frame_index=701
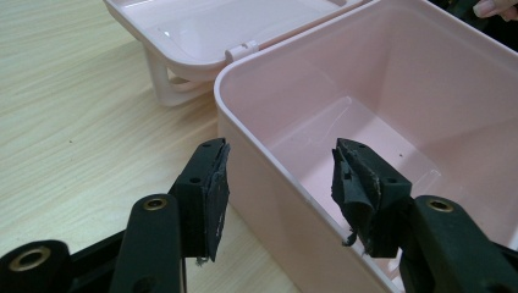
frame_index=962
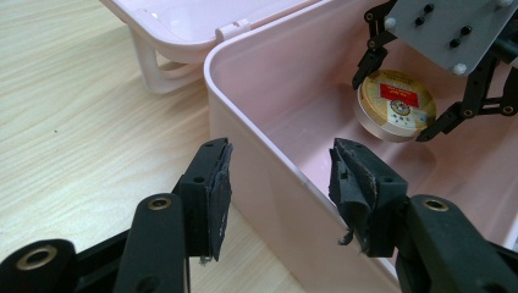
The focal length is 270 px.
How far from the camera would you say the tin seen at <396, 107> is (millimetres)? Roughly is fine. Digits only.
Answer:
233
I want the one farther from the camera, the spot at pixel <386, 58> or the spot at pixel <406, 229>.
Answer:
spot at pixel <386, 58>
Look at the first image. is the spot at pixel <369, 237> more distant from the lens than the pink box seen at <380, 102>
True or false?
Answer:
false
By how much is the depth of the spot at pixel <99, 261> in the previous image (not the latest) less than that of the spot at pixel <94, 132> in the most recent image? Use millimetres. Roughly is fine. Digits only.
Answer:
179
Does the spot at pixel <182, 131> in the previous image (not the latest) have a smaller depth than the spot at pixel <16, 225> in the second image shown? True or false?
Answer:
false
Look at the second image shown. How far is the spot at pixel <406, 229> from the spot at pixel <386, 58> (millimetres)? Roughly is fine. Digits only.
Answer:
246
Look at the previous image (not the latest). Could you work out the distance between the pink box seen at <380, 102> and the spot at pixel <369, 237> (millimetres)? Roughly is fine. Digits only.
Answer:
265
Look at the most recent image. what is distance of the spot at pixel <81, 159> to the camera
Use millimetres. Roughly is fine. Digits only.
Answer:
230
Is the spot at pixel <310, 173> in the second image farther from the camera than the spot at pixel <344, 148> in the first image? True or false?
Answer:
true
